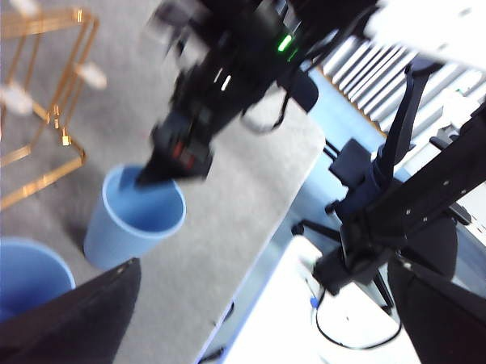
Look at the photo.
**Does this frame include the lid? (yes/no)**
No.

